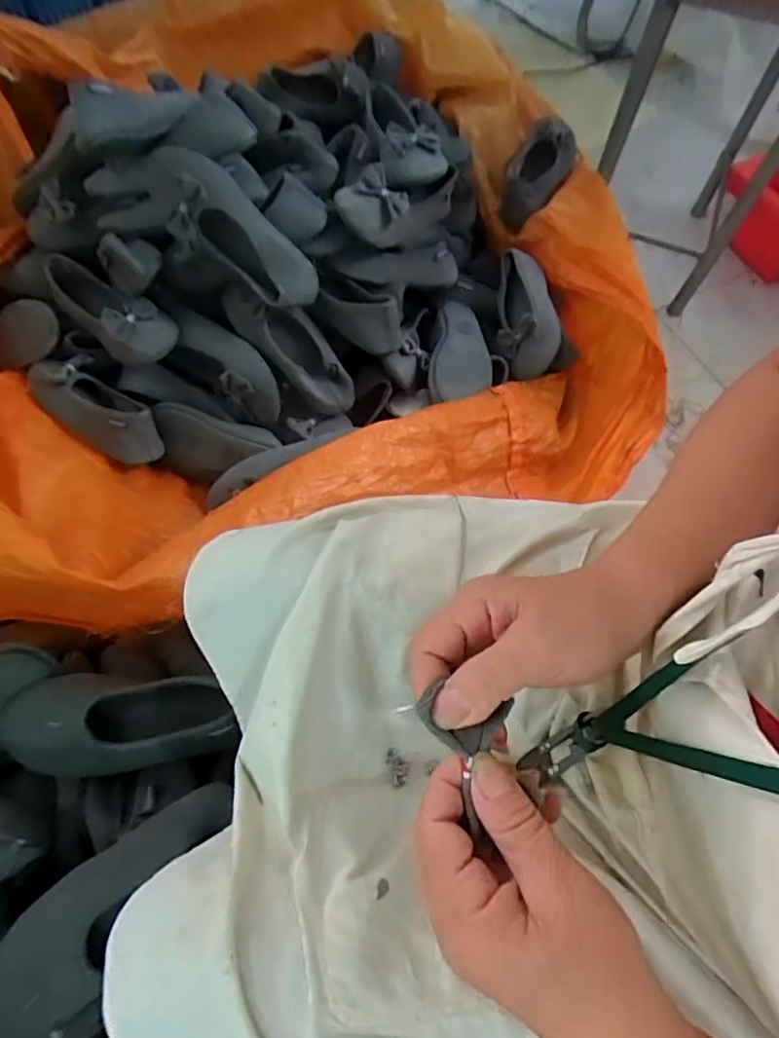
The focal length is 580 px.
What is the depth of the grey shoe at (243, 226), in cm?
76.4
